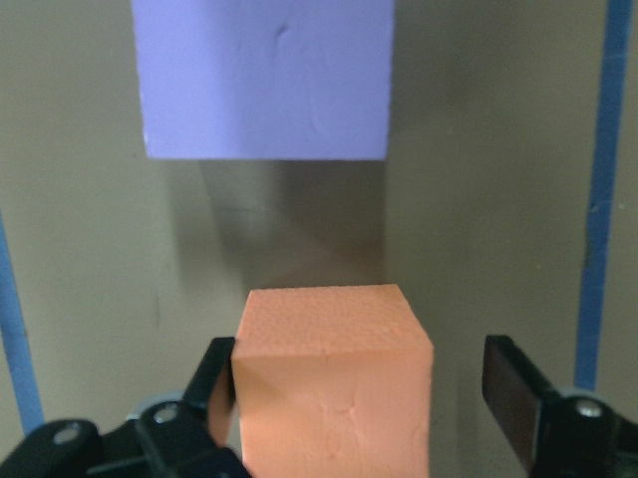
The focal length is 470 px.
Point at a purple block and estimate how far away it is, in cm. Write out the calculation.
Location: (246, 79)
Edge pixels: (140, 79), (390, 79)
Size in pixels = 390 - 140 = 250 px
True size ≈ 6.3 cm
Distance from the camera = focal length * true size / size in pixels = 470 * 6.3 / 250 = 11.8 cm
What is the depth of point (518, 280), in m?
0.20
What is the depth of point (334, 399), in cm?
13.8
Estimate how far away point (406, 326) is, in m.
0.15
